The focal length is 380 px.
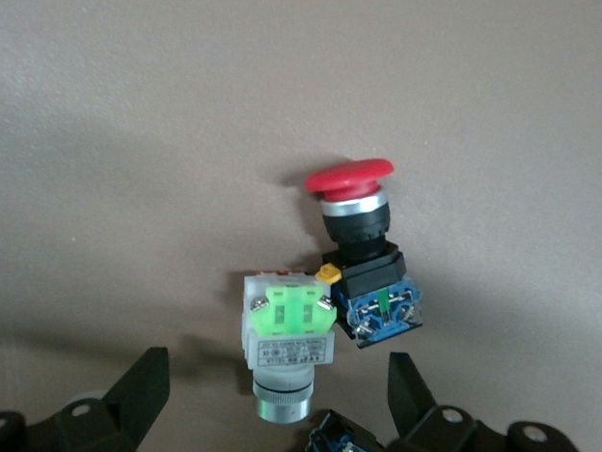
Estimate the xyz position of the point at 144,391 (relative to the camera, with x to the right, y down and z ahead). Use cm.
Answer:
(-5.4, 5.7, 12.7)

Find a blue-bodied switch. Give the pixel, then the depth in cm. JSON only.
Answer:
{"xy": [334, 446], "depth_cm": 17.5}

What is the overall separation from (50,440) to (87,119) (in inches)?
4.52

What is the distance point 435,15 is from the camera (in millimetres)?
182

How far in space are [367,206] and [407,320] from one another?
55 millimetres

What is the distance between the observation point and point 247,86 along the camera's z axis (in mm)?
165

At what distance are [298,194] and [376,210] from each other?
4.0 cm

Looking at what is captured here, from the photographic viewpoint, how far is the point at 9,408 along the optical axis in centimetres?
15.5

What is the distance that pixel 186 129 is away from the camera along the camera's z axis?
16.0 cm

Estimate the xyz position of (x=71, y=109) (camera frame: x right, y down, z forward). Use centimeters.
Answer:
(-9.1, -4.6, 14.9)

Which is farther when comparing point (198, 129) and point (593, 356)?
point (593, 356)

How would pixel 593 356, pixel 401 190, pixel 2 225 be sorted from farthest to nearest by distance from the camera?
pixel 593 356
pixel 401 190
pixel 2 225

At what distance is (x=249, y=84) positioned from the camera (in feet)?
0.540

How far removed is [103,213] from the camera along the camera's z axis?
6.15 inches

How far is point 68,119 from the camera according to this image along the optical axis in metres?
0.149

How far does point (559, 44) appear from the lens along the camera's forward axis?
0.659 ft

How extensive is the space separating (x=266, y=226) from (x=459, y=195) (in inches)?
4.06

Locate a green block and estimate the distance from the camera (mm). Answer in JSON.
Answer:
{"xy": [286, 329], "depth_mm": 151}

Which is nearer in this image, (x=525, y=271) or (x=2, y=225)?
(x=2, y=225)
